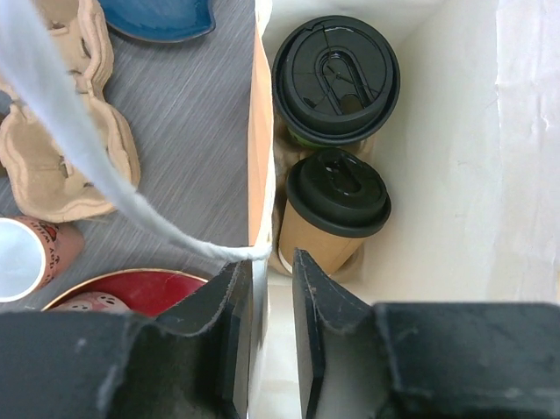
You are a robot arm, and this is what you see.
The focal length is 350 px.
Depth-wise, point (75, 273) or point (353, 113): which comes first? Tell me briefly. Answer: Point (353, 113) is nearer the lens.
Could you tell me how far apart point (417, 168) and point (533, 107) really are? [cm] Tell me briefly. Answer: My estimate is 10.2 cm.
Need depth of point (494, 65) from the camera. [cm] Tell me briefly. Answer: Depth: 16.5 cm.
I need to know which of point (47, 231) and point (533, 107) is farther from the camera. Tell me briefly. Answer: Farther: point (47, 231)
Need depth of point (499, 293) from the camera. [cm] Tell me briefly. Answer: The camera is 16.1 cm from point (499, 293).
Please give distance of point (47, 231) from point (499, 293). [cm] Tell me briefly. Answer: The distance is about 33.0 cm.
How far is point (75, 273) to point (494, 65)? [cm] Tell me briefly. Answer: Roughly 40.3 cm in a straight line.
